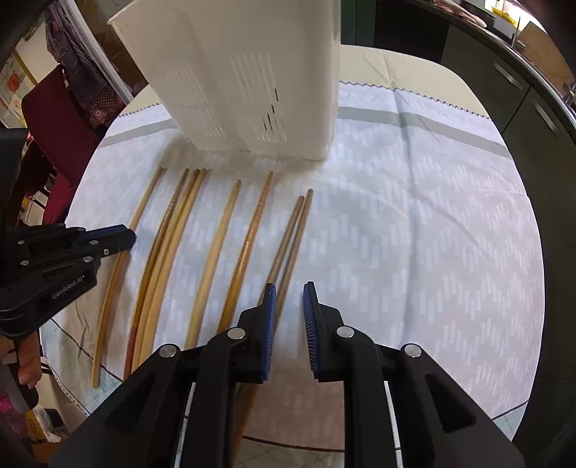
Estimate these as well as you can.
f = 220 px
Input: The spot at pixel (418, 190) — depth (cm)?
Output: 15.1 cm.
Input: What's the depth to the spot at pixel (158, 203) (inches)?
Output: 7.1 in.
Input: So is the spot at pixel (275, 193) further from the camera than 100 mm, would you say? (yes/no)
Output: Yes.
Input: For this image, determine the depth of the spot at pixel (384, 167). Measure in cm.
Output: 16.1 cm.
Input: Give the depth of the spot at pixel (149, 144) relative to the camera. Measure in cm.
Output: 21.7 cm.
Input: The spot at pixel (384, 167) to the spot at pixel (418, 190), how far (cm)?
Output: 3.3 cm.
